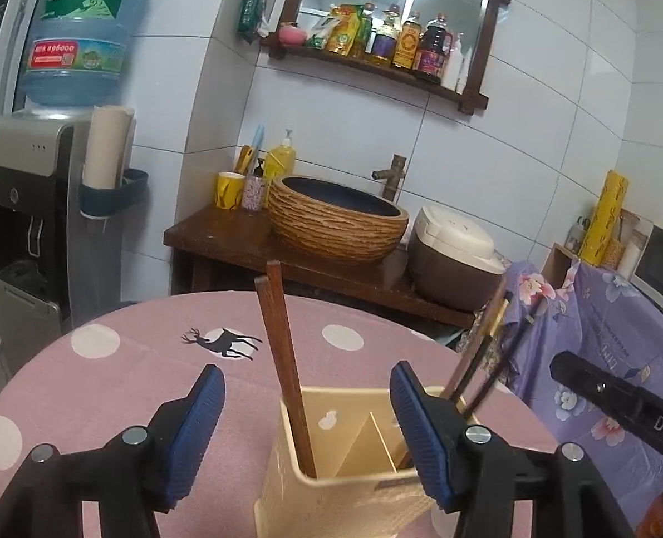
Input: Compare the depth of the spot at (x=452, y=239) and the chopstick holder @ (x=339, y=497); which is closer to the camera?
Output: The chopstick holder @ (x=339, y=497) sits closer.
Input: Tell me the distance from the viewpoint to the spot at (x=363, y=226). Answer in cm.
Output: Somewhere near 76.9 cm.
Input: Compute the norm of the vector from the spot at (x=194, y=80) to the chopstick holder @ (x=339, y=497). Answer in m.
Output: They're about 0.835 m apart.
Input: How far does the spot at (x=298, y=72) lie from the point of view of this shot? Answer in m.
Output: 1.011 m.
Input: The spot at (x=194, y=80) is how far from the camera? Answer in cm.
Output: Depth: 67.0 cm.
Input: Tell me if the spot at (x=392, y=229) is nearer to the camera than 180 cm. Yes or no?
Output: Yes
